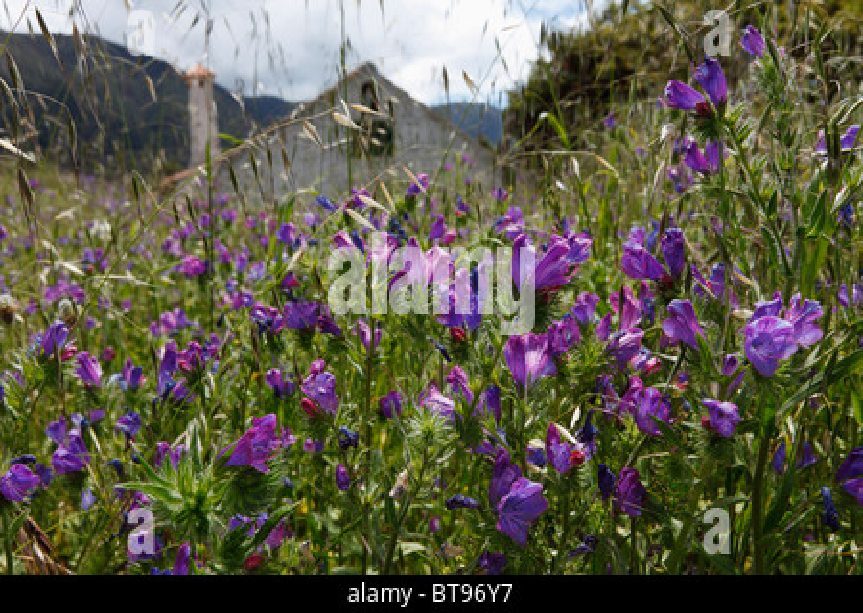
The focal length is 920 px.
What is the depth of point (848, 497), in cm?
48.3
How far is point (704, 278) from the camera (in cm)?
51.8
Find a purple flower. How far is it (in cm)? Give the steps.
Location: (520, 510)
Opposite edges: (511, 537), (532, 481)
Size in pixels = √((532 - 511)² + (537 - 481)²) = 60 px
Actual size ≈ 3.1 cm
Distance = focal length × actual size / size in pixels = 920 × 3.1 / 60 = 47.5 cm
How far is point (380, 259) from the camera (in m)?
0.549
